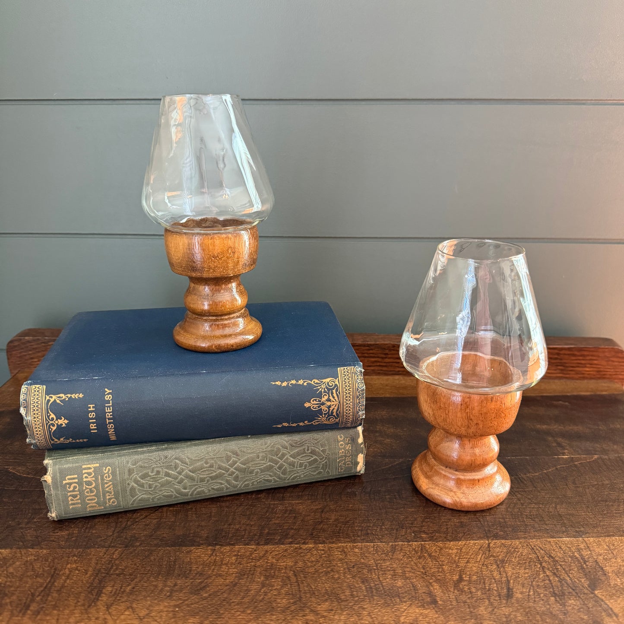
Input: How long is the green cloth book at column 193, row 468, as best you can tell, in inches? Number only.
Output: 7.5
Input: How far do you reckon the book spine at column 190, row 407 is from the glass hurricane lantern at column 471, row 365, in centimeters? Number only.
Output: 16.6
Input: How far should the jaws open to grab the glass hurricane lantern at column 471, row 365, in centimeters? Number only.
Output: 8.3
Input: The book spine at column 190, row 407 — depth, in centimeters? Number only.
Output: 47.6
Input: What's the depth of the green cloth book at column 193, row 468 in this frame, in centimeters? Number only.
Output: 48.3
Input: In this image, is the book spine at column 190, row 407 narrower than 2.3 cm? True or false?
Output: False.
